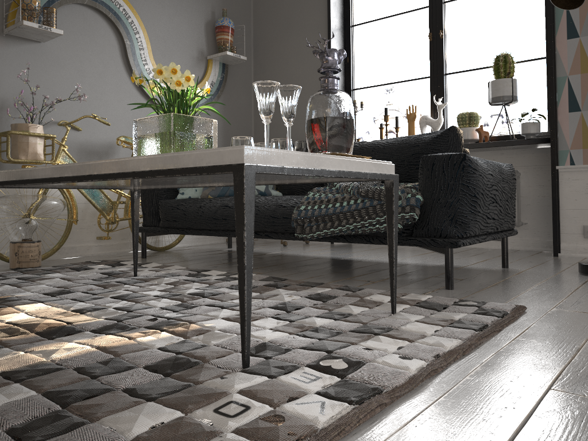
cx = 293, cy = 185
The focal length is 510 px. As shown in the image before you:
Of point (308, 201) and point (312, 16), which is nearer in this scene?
point (308, 201)

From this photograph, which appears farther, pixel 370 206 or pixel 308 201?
pixel 308 201

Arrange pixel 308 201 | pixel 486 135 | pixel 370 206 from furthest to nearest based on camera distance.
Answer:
1. pixel 486 135
2. pixel 308 201
3. pixel 370 206

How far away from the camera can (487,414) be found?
0.90 m

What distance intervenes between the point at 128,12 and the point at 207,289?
106 inches

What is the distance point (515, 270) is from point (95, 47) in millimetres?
3233

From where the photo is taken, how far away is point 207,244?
14.7 ft

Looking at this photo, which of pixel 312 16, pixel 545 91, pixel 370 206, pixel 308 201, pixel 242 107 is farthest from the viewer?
pixel 545 91

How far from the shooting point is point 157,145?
1738 mm

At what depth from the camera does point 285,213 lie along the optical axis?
2.65 metres

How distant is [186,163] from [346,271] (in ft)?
5.46

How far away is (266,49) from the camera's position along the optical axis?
5.03 meters

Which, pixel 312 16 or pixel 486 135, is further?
pixel 312 16

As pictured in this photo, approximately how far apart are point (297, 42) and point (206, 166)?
3.85 metres

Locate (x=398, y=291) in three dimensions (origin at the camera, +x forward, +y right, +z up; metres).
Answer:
(2.12, 0.44, -0.44)

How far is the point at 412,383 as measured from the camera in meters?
1.02

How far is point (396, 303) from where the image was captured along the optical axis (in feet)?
5.94

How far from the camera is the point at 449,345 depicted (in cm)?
126

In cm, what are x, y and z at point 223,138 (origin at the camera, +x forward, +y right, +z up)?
(480, -66, 45)

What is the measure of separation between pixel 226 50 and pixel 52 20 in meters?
1.63

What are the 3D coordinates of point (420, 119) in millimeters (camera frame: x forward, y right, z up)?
(4069, 1014, 534)

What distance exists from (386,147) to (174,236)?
217cm

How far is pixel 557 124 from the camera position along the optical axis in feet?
11.1
